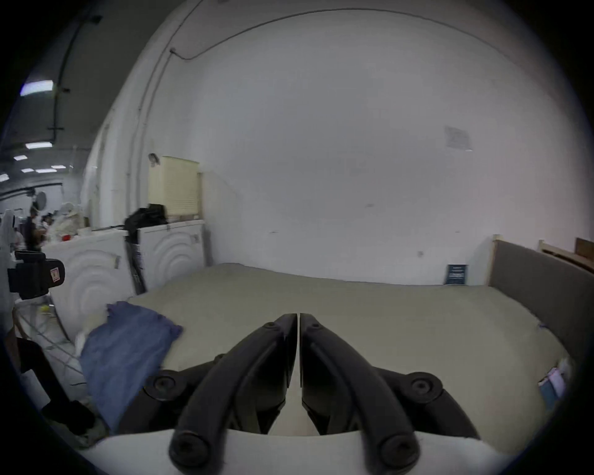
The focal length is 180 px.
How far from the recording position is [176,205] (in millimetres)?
1091

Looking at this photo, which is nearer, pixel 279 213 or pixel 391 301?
pixel 391 301

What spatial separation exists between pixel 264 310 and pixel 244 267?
600 mm

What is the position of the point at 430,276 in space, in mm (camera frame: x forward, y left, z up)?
(896, -851, -245)

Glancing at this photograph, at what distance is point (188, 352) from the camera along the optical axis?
0.390 metres

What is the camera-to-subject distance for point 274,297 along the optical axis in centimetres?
80.3

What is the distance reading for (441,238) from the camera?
0.848 metres

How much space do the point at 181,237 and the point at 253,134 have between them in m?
0.908

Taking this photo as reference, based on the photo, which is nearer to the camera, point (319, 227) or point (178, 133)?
point (319, 227)

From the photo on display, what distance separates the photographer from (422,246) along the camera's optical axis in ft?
2.942

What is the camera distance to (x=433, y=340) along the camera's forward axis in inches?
15.97

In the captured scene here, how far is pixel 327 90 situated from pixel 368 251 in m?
1.113

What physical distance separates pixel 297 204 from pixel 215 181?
29.20 inches

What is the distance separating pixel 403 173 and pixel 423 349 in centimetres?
91.2

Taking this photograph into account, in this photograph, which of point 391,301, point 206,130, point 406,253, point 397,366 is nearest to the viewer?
point 397,366

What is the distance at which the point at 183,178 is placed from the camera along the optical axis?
112.3cm

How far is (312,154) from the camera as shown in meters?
1.028

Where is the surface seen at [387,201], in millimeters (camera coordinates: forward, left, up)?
(934, -529, 214)

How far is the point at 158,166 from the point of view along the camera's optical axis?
3.087 feet

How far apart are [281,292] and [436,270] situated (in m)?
0.964

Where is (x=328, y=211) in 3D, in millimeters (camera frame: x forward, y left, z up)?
(1053, -192, 158)

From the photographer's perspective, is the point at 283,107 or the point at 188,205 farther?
the point at 188,205

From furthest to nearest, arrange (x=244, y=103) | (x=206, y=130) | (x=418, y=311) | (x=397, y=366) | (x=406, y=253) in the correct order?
(x=206, y=130), (x=244, y=103), (x=406, y=253), (x=418, y=311), (x=397, y=366)
